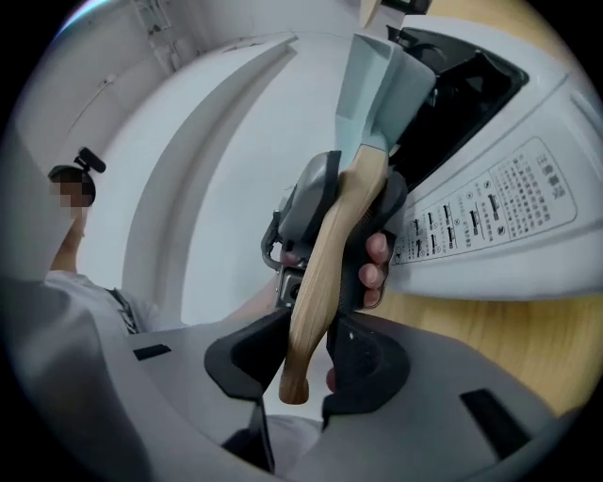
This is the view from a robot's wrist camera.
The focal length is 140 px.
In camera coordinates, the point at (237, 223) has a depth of 44.7 cm.
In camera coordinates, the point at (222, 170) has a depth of 49.7 cm.
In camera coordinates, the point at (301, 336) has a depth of 8.3 cm.
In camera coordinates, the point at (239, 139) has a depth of 53.5 cm.
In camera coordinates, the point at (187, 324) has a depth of 37.1 cm.
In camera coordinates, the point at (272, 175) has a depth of 48.6 cm.
